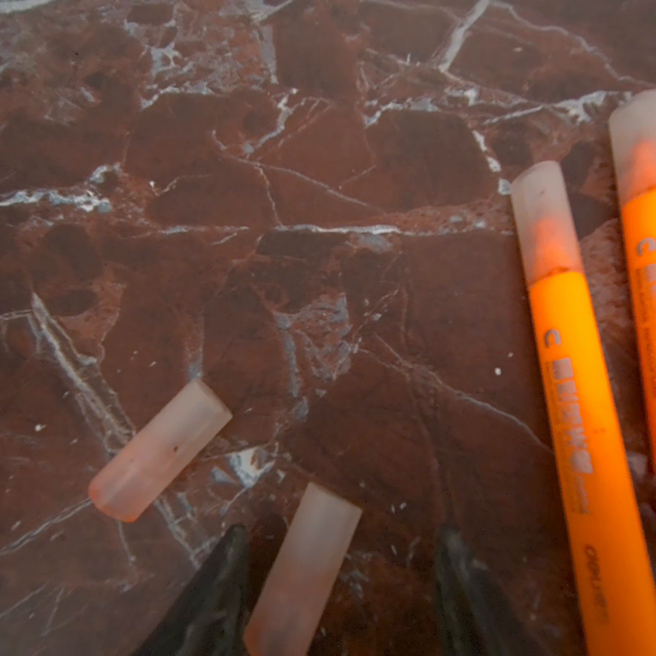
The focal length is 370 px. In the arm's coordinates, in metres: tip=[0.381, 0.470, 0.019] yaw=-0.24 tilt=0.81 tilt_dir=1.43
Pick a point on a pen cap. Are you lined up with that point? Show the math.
Pen cap: at (300, 573)
Spot straight below the gripper: (333, 539)
Error right in the image ≈ -0.009 m
Error up in the image ≈ -0.008 m
Image right, in the arm's axes = (cos(yaw), sin(yaw)) = (cos(-0.24), sin(-0.24)) = (0.971, -0.238)
Image up, in the arm's axes = (-sin(yaw), cos(yaw)) = (0.238, 0.971)
Move = error right × image right + error up × image up = -0.009 × (0.971, -0.238) + (-0.008) × (0.238, 0.971) = (-0.011, -0.006) m
New position = tip + move = (0.381, 0.470) + (-0.011, -0.006) = (0.370, 0.464) m
Length of the move = √((-0.011)² + (-0.006)²) = 0.013 m
Lined up (within 0.02 m)? 0.013 < 0.02, so yes
